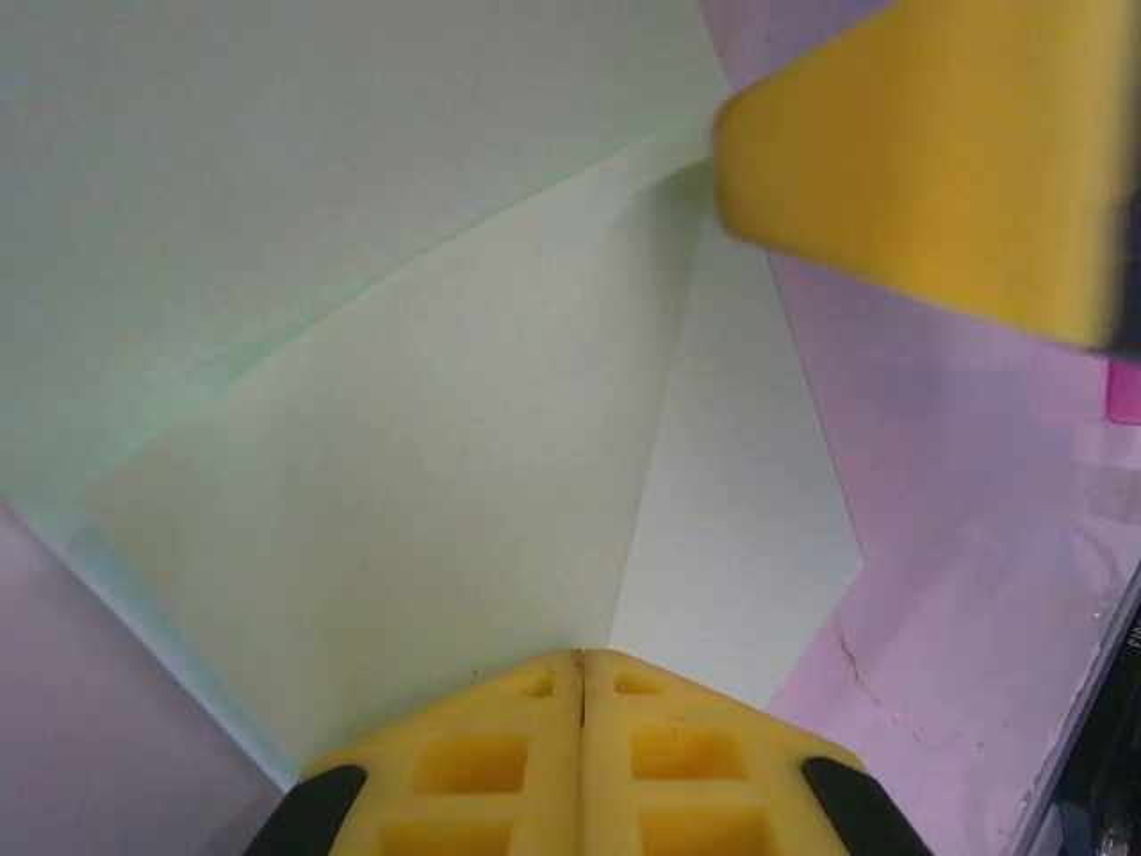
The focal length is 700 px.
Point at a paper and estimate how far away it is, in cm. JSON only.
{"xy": [393, 446], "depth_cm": 7.7}
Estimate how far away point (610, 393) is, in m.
0.096
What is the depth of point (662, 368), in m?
0.102
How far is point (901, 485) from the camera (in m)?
0.151
